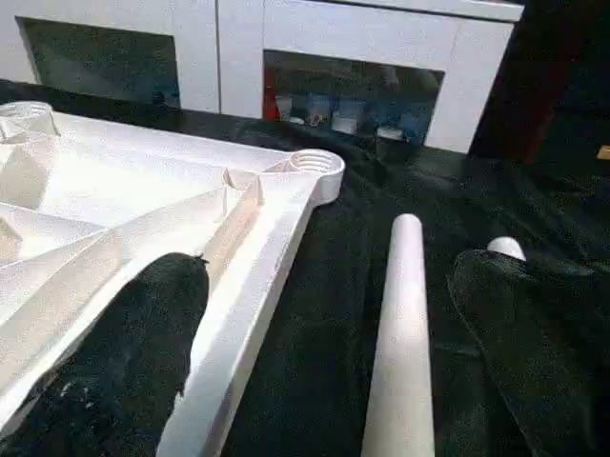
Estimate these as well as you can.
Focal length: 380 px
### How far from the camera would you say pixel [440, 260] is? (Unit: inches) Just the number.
12.6

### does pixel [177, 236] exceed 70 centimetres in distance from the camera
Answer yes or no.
no

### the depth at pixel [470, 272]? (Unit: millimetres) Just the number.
91

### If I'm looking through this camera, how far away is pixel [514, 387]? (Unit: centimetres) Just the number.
7.5

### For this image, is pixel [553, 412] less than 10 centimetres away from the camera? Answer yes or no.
yes

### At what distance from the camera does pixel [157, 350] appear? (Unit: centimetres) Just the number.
7.1

